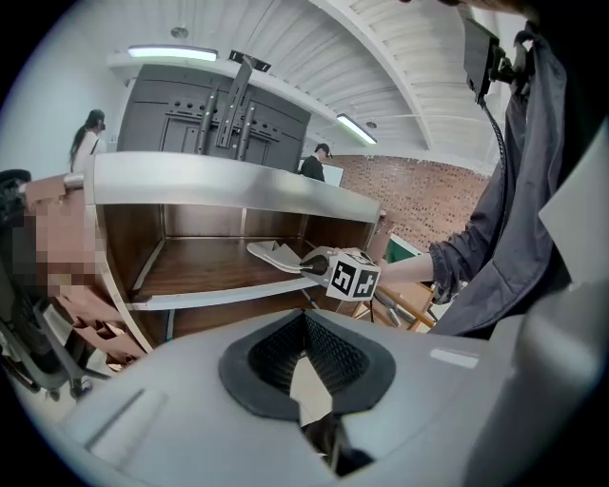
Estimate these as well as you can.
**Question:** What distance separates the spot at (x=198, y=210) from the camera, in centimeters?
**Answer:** About 54.2 centimeters.

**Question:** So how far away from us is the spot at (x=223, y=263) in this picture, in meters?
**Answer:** Somewhere near 0.456 meters.

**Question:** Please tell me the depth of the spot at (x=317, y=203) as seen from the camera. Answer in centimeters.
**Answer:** Estimated at 32.3 centimeters.

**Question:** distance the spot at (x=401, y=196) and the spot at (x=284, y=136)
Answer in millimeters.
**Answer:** 3412 millimeters or so.

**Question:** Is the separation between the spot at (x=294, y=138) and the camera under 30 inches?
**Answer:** no

